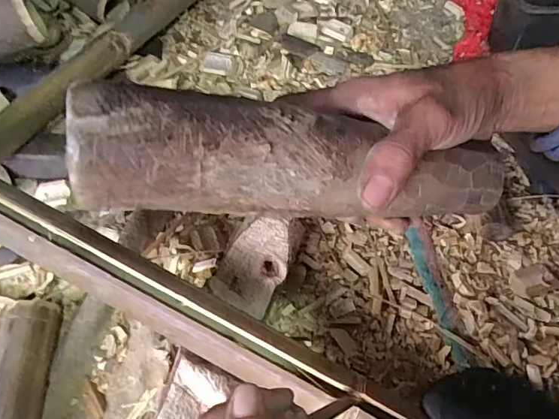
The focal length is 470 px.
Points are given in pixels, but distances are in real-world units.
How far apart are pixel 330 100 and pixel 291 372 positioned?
26.1cm

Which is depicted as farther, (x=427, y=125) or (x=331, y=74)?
(x=331, y=74)

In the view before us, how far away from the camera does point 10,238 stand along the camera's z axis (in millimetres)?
454

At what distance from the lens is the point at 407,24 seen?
82.6cm

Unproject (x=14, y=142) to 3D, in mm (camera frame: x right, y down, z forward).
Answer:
(-313, -80, 587)

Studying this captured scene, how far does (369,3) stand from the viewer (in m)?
0.838

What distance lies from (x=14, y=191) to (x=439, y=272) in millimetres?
469

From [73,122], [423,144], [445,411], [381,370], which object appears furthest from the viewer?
[381,370]

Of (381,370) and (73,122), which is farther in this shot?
(381,370)

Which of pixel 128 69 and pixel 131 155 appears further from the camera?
pixel 128 69

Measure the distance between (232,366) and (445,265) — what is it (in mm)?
287

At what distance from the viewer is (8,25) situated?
1.701ft

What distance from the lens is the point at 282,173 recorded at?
255mm

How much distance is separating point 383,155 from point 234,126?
3.21 inches

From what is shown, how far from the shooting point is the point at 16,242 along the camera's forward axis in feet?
1.485

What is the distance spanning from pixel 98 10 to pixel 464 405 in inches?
29.52

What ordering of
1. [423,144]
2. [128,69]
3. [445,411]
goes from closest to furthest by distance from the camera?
[423,144] < [445,411] < [128,69]

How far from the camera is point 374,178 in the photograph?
0.838 feet

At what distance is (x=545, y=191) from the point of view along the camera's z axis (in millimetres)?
628

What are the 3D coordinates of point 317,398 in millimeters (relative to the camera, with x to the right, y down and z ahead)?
(35, 173, 432)

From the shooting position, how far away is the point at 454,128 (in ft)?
0.871

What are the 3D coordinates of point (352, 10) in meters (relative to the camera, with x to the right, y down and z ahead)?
(0.128, -0.352, 0.828)

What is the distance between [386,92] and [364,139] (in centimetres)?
3.6
